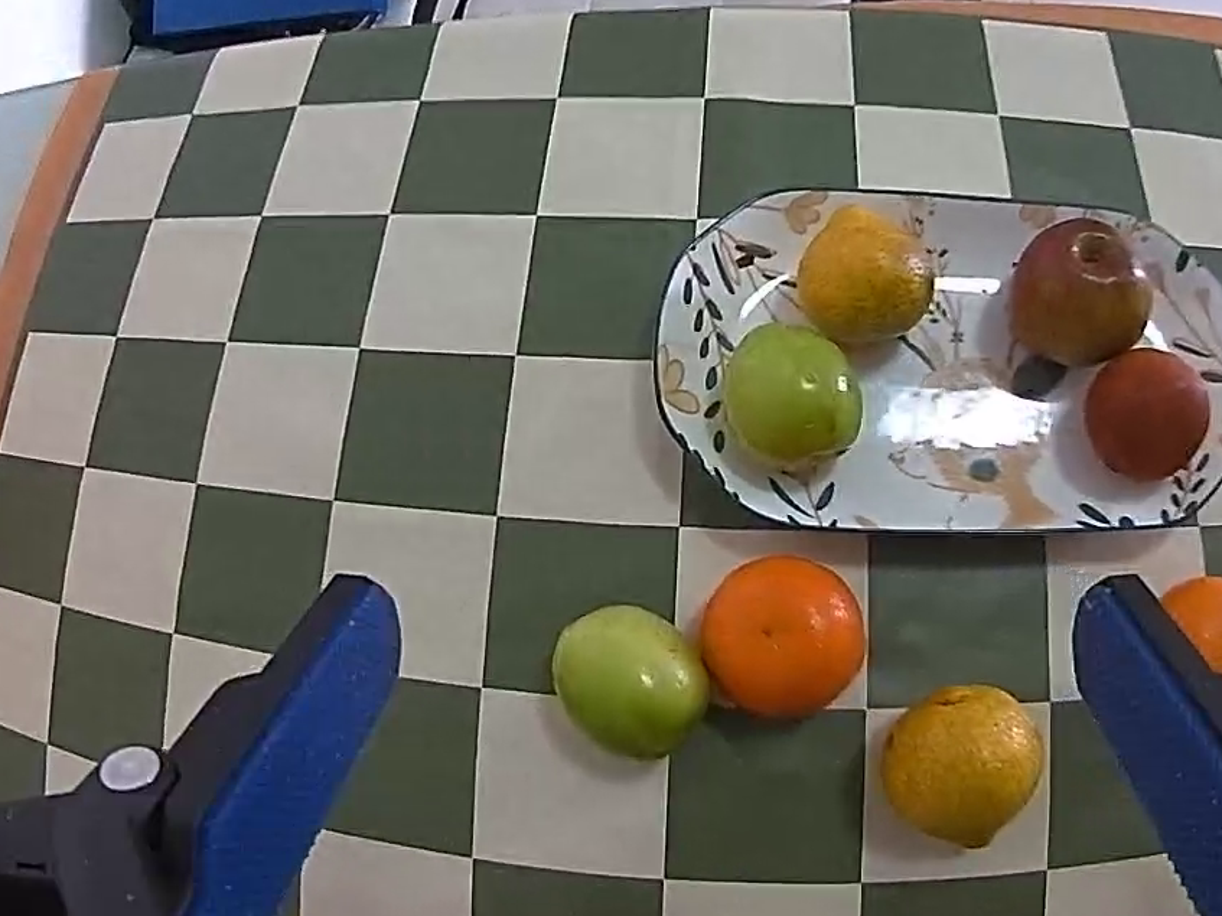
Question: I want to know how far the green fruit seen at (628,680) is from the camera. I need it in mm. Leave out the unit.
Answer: 294

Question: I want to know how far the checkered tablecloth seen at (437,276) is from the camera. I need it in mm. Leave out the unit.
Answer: 414

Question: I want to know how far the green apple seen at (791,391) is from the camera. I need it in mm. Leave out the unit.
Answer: 331

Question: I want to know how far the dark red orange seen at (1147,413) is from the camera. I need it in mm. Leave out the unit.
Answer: 327

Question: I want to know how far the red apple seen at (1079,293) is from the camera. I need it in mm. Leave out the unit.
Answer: 342

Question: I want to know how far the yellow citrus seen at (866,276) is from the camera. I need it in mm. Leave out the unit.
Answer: 347

